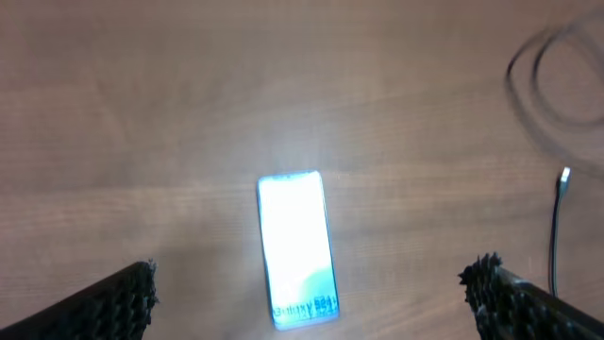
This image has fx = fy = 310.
From the end effector fingertips to the phone it is twenty-six centimetres.
